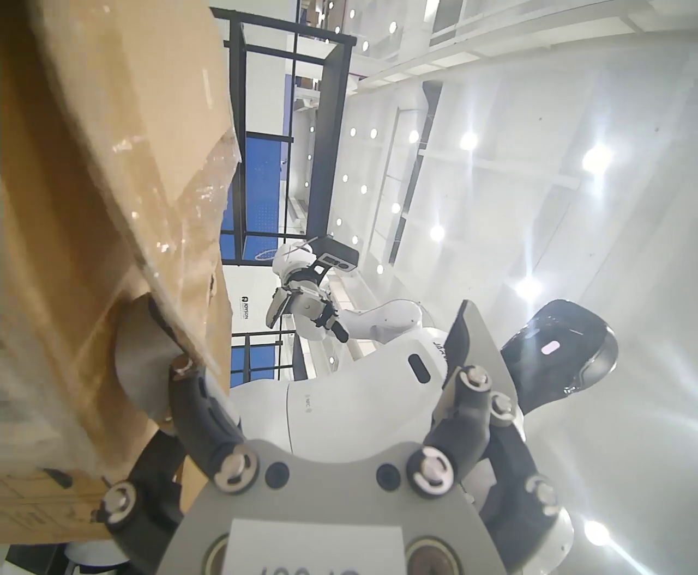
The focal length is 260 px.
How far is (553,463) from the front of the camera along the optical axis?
316.1cm

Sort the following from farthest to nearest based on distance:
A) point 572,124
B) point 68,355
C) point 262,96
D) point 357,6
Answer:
1. point 357,6
2. point 572,124
3. point 262,96
4. point 68,355

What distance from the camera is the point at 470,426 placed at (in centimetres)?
7.1

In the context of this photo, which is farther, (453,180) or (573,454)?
(453,180)

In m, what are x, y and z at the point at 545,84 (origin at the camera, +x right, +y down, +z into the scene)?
(3.224, -3.167, 3.642)

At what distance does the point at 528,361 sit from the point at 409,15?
6.890 meters

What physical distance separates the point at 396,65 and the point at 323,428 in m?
6.816

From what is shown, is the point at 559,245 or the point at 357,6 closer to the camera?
the point at 559,245

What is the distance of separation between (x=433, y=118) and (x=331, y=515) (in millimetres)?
6873

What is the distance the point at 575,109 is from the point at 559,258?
6.921 ft

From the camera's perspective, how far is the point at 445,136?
5.227 meters

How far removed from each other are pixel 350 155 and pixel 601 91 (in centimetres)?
520.9

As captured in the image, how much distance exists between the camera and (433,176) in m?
5.545

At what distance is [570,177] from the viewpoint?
3508 millimetres

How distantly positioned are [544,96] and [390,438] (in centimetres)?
555.2

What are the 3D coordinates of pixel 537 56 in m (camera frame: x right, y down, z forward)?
(3.173, -3.666, 3.675)

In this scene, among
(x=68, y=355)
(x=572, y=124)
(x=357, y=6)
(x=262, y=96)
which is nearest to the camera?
(x=68, y=355)

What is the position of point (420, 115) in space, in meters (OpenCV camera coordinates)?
(1.888, -3.839, 5.516)

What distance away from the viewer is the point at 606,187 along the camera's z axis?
10.290ft

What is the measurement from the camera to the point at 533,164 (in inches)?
155.75

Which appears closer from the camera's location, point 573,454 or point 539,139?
point 573,454

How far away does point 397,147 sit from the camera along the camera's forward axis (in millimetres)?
6043

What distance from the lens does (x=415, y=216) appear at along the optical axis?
6.072m
